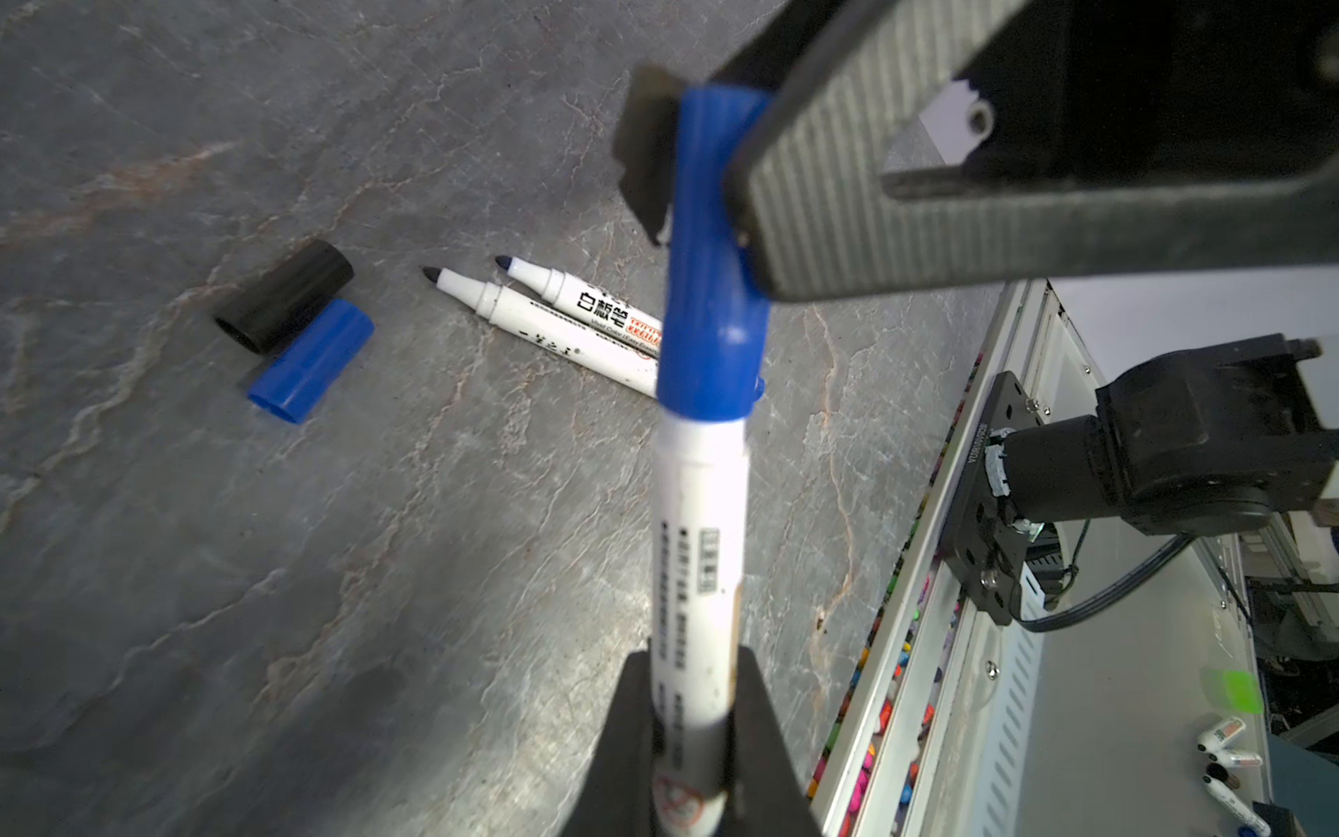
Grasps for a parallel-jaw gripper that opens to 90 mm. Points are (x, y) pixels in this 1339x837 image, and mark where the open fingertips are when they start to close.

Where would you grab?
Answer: [[206, 273], [390, 385]]

